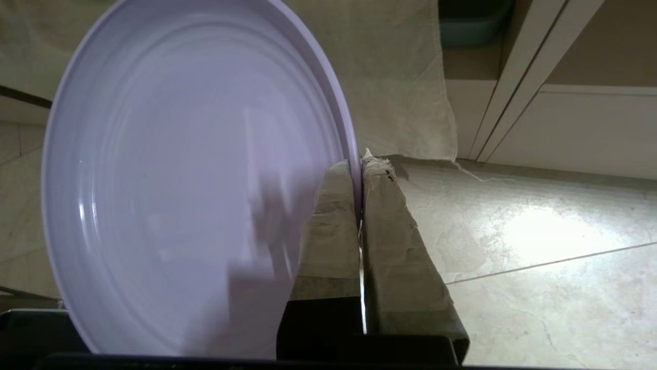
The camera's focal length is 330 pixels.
(1) If I'm looking through this camera, how far away is the lavender plate at pixel 170,190?
Solution: The lavender plate at pixel 170,190 sits about 191 millimetres away.
(2) Is it the case that the spot at pixel 278,68 is closer to the camera than the spot at pixel 571,305? (yes/no)
Solution: yes
(3) What depth does the camera see the spot at pixel 571,77 at?
Solution: The spot at pixel 571,77 sits about 255 millimetres away.
(4) What distance is the spot at pixel 68,126 from the camera at?
Solution: That's 188 millimetres.
(5) Quick one: depth of the spot at pixel 1,63?
Solution: 422 millimetres from the camera.
(6) Between the spot at pixel 483,155 and the spot at pixel 414,128, which is at greater depth?
Solution: Farther: the spot at pixel 483,155
